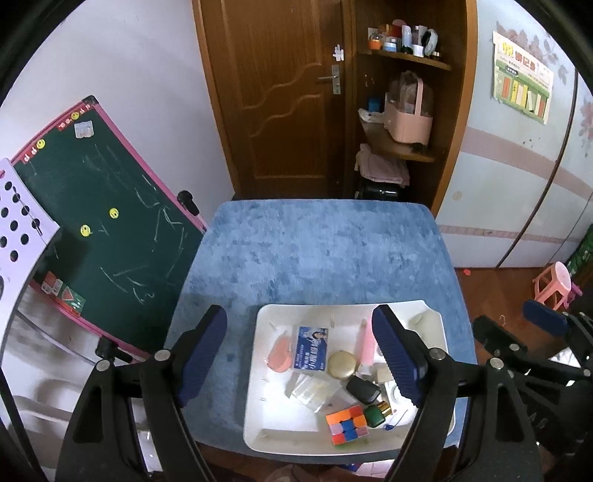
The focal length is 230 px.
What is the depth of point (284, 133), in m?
1.284
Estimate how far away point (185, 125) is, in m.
0.936
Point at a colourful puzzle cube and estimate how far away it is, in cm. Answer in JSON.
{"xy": [347, 424], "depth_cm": 24.5}
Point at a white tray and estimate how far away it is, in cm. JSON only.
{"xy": [281, 425], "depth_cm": 28.9}
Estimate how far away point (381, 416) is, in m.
0.258
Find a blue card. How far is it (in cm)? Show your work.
Pixel: (311, 342)
Opposite edges: (295, 347), (327, 350)
Size in pixels = √((327 - 295)² + (350 - 347)²) = 32 px
Real size ≈ 5.2 cm
Depth = focal length × real size / size in pixels = 230 × 5.2 / 32 = 37.4 cm
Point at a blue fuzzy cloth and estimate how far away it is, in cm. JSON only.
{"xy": [344, 251], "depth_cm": 51.3}
